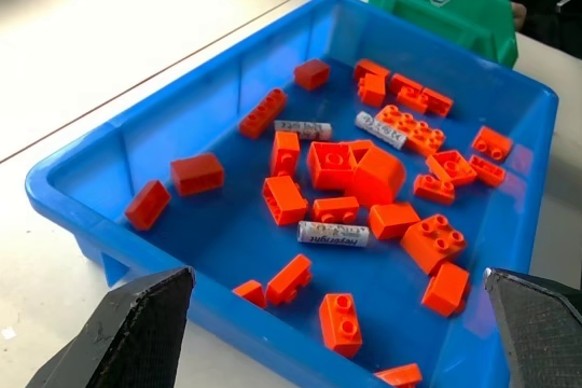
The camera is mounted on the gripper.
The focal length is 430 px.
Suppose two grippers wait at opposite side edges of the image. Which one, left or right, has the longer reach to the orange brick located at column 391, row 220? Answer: left
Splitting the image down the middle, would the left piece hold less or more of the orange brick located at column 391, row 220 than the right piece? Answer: less
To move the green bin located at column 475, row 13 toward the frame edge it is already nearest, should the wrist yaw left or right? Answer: left
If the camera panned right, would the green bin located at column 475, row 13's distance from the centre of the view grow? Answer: no
